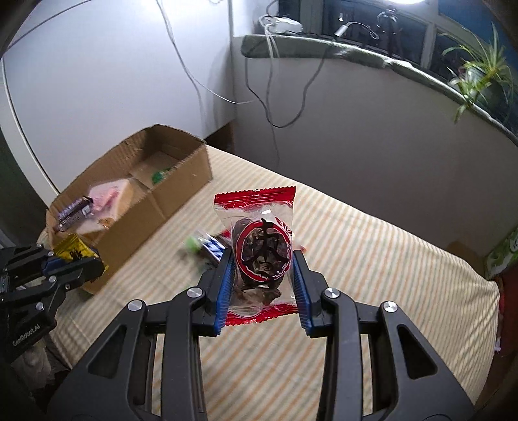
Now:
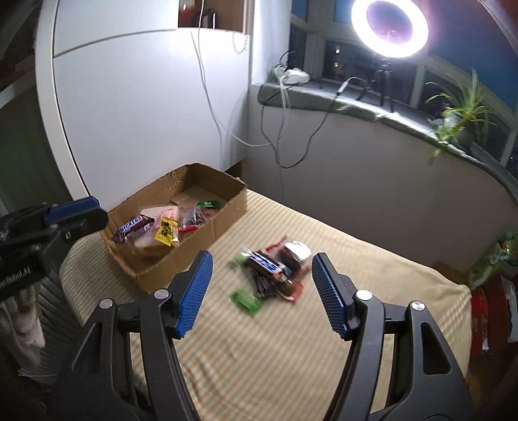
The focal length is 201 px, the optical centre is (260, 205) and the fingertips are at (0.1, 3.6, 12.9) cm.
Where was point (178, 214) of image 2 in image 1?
[126, 190]
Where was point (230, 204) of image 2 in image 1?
[178, 169]
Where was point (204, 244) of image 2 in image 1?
[148, 225]
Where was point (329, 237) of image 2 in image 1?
[326, 212]
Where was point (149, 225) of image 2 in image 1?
[88, 207]
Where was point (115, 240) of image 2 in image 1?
[56, 229]
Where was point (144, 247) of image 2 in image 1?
[84, 234]
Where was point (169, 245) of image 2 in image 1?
[103, 231]
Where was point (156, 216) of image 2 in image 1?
[99, 195]
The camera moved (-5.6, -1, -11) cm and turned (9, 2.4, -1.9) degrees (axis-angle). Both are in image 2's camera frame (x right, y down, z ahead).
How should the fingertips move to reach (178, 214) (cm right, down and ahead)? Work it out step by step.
Same point in image 1: (126, 190)
Lens distortion: too large to triangulate
Depth ≈ 34.7 cm
Right of the camera ≈ -15.1 cm
Down from the camera ≈ 1.7 cm
From the fingertips = (right, down, depth) − fingertips = (-15.1, 1.7, 34.7) − (0.1, 3.6, 12.9) = (-15.2, -1.9, 21.8) cm
Would the fingertips close on that exact spot? no
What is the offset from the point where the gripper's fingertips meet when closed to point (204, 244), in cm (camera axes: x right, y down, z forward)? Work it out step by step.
Same point in image 1: (148, 225)
Lens distortion: too large to triangulate
Depth ≈ 31.5 cm
Right of the camera ≈ -9.2 cm
Down from the camera ≈ 6.3 cm
From the fingertips = (right, down, depth) − fingertips = (-9.2, 6.3, 31.5) − (0.1, 3.6, 12.9) = (-9.3, 2.7, 18.6) cm
Would the fingertips close on that exact spot? no
